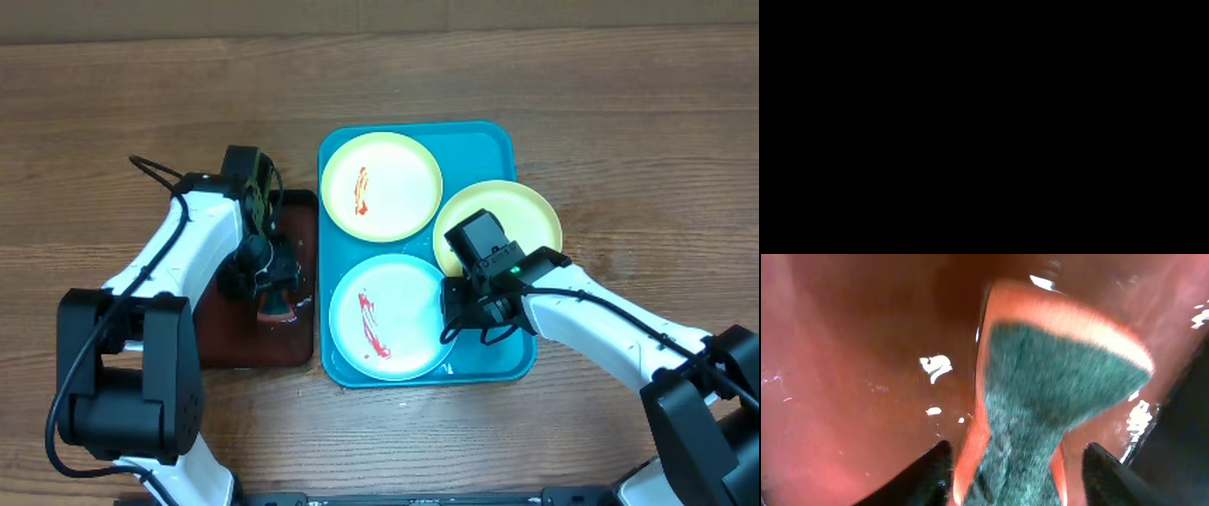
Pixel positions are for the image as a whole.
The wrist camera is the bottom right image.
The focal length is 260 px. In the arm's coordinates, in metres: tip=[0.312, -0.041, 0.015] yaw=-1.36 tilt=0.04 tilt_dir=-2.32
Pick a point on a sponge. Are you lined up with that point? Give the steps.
Sponge: at (1058, 378)
Spot straight below the gripper: (1017, 454)
Error right in the picture ≈ 0.011 m
Error up in the picture ≈ 0.034 m
Picture right, in the arm's axes = (cos(yaw), sin(yaw)) = (cos(-1.36), sin(-1.36)) = (0.209, -0.978)
Picture up, in the arm's axes = (-sin(yaw), cos(yaw)) = (0.978, 0.209)
Move = error right × picture right + error up × picture up = 0.011 × (0.209, -0.978) + 0.034 × (0.978, 0.209) = (0.036, -0.004) m
Target = tip + move = (0.312, -0.041) + (0.036, -0.004) = (0.348, -0.045) m
Length of the move = √(0.036² + (-0.004)²) = 0.036 m
Lined up (within 0.02 m)? 0.036 ≥ 0.02, so no
